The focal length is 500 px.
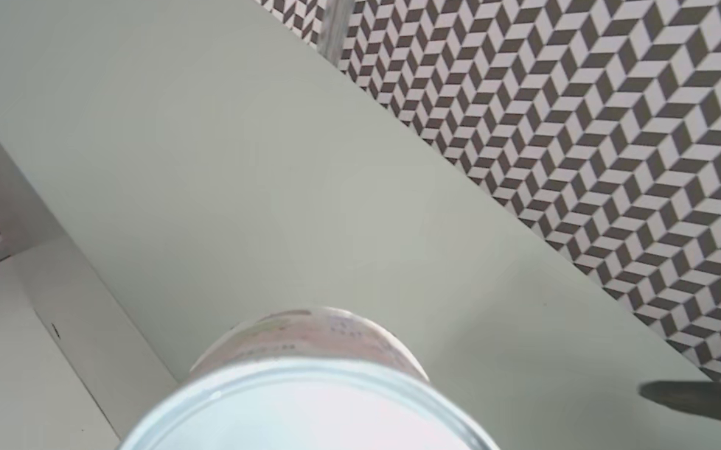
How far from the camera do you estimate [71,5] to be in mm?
306

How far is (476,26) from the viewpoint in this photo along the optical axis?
0.736 m

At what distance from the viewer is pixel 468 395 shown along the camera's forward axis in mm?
231

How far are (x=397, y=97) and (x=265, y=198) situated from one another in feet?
2.105

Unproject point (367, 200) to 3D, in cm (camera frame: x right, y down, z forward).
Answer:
(0.2, -1.2, 28.5)

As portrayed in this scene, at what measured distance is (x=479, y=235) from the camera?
29.5 cm

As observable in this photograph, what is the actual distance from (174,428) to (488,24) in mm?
742

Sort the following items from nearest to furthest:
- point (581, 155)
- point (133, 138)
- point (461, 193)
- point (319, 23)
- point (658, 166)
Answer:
1. point (133, 138)
2. point (461, 193)
3. point (658, 166)
4. point (581, 155)
5. point (319, 23)

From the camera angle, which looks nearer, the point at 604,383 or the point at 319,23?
the point at 604,383

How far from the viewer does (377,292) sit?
0.250 metres

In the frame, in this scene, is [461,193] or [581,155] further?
[581,155]

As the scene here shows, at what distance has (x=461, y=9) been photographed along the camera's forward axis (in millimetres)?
737

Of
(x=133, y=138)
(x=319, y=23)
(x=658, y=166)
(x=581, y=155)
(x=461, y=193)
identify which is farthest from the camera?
(x=319, y=23)

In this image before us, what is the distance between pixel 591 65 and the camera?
0.679 metres

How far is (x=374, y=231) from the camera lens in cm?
27.3

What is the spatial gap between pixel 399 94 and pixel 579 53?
0.274 m

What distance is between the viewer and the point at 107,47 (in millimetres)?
293

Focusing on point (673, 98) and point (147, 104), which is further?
point (673, 98)

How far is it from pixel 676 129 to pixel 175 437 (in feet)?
2.373

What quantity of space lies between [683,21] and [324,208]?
20.92 inches

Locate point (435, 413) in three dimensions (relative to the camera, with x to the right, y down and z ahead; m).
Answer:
(0.010, 0.026, 0.074)

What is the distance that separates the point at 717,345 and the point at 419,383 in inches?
33.00

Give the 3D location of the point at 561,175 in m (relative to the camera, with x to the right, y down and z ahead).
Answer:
(0.281, -0.065, 0.771)
